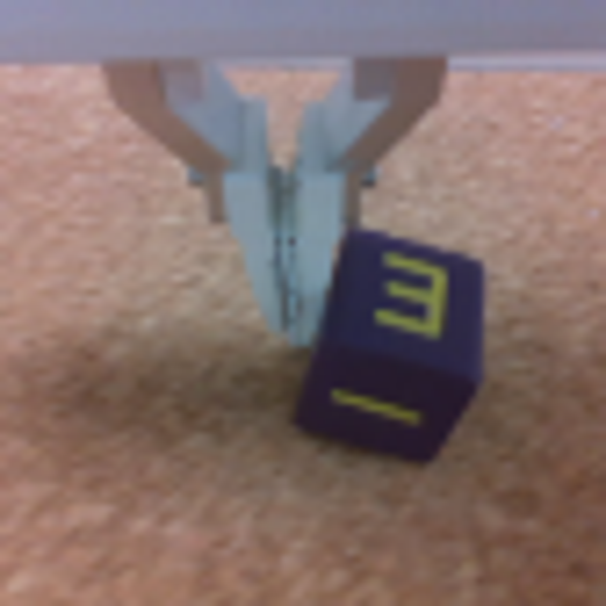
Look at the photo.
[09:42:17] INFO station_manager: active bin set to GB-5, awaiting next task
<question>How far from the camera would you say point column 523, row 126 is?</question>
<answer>about 27.6 cm</answer>
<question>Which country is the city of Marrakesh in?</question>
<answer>Morocco</answer>
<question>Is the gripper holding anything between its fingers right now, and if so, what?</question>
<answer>Nothing between its fingers</answer>
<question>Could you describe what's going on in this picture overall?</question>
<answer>A pale robot gripper reaches down from the top of the view over a speckled tan surface. Near its fingertips sits a dark purple object with yellow markings on the faces that can be seen.</answer>
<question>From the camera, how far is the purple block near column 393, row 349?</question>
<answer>about 15.2 cm</answer>
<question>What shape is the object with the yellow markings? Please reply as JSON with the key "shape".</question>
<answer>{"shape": "cube"}</answer>
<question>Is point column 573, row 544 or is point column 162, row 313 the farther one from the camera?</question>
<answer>point column 162, row 313</answer>
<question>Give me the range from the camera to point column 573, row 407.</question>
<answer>about 19.0 cm</answer>
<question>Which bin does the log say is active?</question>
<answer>The log says the active bin is GB-5.</answer>
